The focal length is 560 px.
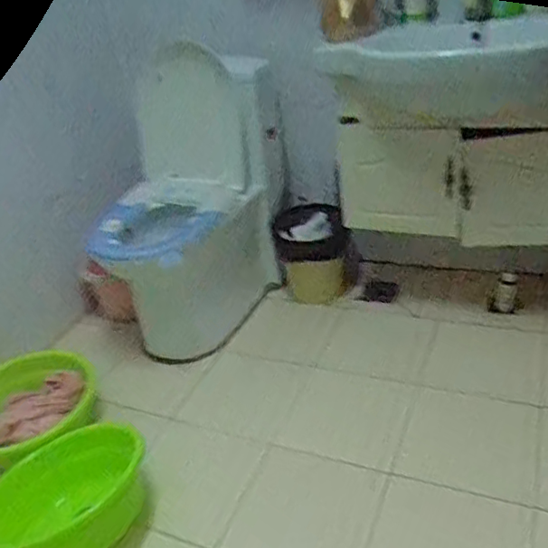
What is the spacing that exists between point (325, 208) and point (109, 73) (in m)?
0.812

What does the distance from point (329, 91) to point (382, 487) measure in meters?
1.013

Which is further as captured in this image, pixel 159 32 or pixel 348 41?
pixel 159 32

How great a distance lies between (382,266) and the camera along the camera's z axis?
1848 mm

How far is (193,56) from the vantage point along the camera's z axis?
1.747 metres

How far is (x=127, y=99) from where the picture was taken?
1.813m

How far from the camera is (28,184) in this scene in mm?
1803

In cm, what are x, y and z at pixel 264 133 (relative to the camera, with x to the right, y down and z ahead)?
(-3.0, -44.0, 176.4)

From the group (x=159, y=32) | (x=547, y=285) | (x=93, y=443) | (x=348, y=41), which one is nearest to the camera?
(x=93, y=443)

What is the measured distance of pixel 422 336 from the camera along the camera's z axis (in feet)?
5.663

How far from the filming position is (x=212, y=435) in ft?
4.735

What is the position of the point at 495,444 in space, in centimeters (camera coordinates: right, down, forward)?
(53.2, 41.0, 135.6)

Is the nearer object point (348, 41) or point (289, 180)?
point (348, 41)

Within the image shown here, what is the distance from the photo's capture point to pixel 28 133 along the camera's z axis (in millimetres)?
1756

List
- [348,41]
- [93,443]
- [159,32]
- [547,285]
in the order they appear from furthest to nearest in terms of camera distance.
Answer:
[159,32]
[547,285]
[348,41]
[93,443]

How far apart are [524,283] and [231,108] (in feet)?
3.337

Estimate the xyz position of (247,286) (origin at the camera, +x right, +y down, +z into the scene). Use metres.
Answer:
(-0.086, 0.040, 1.825)

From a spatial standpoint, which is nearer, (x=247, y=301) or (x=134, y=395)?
(x=134, y=395)

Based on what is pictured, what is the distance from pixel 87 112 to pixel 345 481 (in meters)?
1.316

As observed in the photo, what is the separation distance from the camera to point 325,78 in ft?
4.976

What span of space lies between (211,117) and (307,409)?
0.957 metres

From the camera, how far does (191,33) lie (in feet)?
5.674

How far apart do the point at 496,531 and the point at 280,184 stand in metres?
1.140
